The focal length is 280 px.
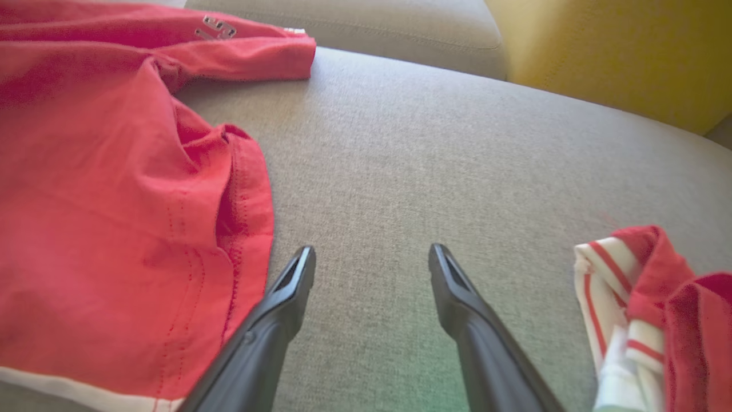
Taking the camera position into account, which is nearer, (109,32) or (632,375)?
(632,375)

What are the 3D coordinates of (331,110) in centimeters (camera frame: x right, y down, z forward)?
(-2.4, -6.8, 20.3)

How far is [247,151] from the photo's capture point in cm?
14.3

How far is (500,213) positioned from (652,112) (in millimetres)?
444

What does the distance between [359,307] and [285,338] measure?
4.7 cm

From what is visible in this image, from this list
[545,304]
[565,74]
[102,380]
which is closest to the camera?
[102,380]

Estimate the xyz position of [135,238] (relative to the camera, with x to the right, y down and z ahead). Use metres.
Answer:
(-0.094, 0.014, 0.114)

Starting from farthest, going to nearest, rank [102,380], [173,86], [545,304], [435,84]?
[435,84] → [173,86] → [545,304] → [102,380]

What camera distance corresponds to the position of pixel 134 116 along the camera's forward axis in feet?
0.44

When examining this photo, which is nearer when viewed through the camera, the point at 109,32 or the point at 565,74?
the point at 109,32

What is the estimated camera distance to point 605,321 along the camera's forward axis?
0.12 metres

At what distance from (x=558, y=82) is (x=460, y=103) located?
0.952ft

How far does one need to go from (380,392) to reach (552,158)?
0.20m

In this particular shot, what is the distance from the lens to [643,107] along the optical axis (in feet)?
1.31

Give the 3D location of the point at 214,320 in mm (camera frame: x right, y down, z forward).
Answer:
(-55, 42, 104)

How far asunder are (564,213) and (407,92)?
14.6cm

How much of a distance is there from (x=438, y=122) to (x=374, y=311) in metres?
0.15

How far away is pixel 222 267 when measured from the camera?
113 mm

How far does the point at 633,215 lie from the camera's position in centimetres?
17.9

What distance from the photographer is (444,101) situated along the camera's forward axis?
234 millimetres

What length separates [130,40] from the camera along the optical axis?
18.6cm

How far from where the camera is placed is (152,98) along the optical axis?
0.14 m

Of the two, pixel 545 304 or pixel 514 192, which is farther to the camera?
pixel 514 192
